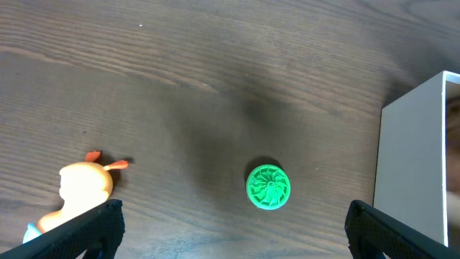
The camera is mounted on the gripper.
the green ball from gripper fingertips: 0.18 m.
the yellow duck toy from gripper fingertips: 0.23 m.
